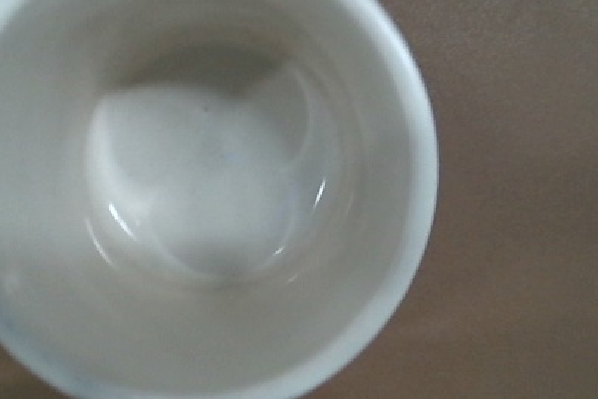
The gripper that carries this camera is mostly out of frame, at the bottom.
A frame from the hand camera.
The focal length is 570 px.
Operator: If I want the fingers aimed exactly at the white mug, how do I shift them without going forward?
(A) left: 0.6 cm / up: 6.8 cm
(B) left: 0.6 cm / down: 6.8 cm
Robot: (A) left: 0.6 cm / up: 6.8 cm
Operator: Going 6.9 cm along the direction the fingers point: short of the white mug still?
(A) Yes
(B) No
Robot: (B) No
